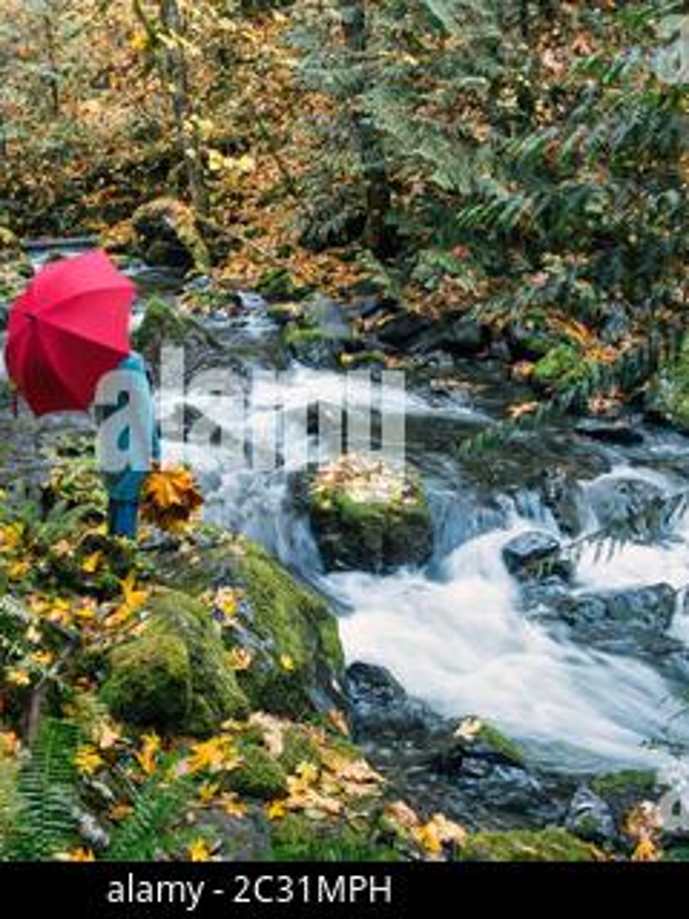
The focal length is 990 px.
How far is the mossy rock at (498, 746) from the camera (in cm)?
640.6
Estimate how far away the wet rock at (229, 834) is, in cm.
371.8
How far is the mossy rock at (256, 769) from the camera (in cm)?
444.9
